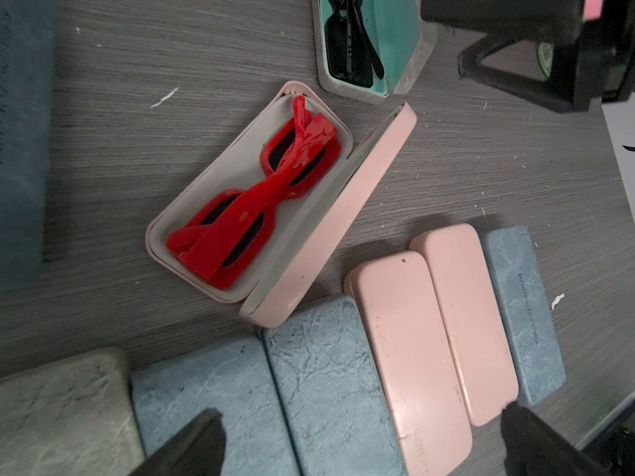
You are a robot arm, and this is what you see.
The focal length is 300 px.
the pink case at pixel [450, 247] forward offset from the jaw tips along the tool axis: 17.7 cm
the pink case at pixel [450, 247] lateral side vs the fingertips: Right
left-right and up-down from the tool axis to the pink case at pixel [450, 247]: 8.2 cm right / 2.4 cm down
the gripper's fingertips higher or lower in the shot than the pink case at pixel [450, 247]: Lower
